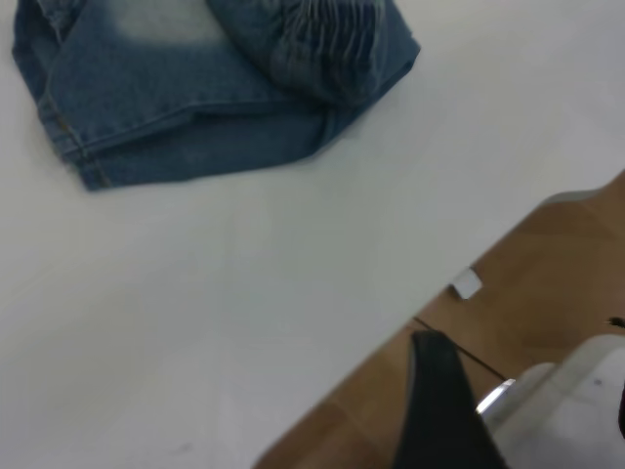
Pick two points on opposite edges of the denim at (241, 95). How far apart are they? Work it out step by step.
Actual span ≈ 28.6 cm
Edges: (32, 95), (382, 95)
Apparent span = 382 - 32 = 350 px
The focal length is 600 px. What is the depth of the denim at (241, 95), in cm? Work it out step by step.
Depth = focal length · actual span / apparent span = 600 · 28.6 / 350 = 49.0 cm
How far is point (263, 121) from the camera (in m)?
0.50
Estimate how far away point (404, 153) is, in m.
0.52
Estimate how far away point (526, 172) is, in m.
0.54
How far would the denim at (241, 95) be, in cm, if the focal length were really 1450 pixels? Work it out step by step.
Depth = focal length · actual span / apparent span = 1450 · 28.6 / 350 = 118.5 cm
